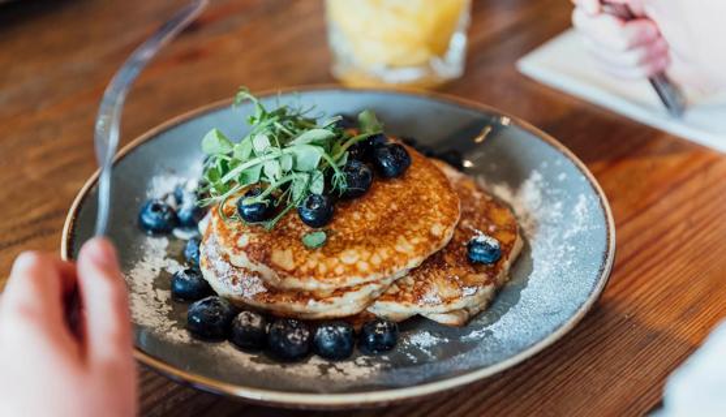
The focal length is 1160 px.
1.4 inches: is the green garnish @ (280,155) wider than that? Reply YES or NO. YES
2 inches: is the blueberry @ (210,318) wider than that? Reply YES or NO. NO
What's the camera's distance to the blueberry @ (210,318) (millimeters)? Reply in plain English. In this image, the depth of the blueberry @ (210,318) is roughly 508 millimeters.
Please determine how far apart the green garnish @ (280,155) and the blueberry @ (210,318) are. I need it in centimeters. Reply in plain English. Measured point to point, the green garnish @ (280,155) and the blueberry @ (210,318) are 8.4 centimeters apart.
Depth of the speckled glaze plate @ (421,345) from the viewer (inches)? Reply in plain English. The z-distance from the camera to the speckled glaze plate @ (421,345) is 20.4 inches.
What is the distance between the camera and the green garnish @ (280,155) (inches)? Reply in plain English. From the lens, the green garnish @ (280,155) is about 21.2 inches away.
